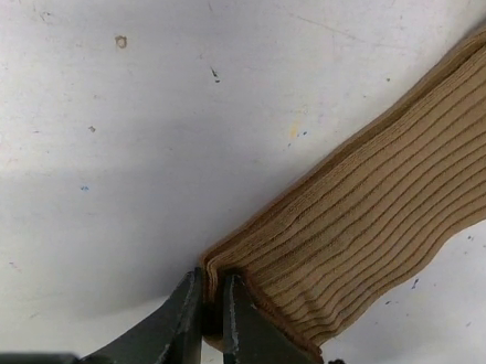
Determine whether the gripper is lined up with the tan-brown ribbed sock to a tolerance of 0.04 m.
No
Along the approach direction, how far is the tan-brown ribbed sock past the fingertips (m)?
0.045 m
